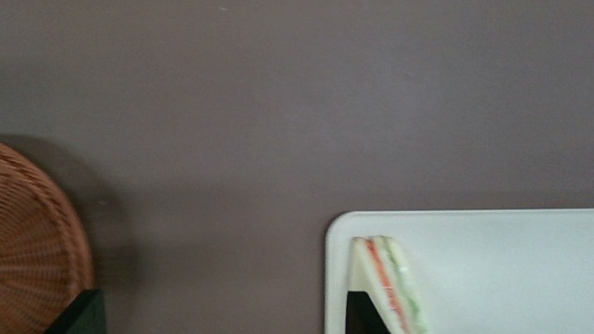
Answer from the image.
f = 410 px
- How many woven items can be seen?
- One
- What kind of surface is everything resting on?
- Everything is on a plain, dark greyish-brown surface.
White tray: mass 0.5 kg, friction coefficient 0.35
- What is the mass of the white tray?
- 0.5 kg
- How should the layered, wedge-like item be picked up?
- Gently, without squeezing it
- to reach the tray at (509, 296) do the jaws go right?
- Yes
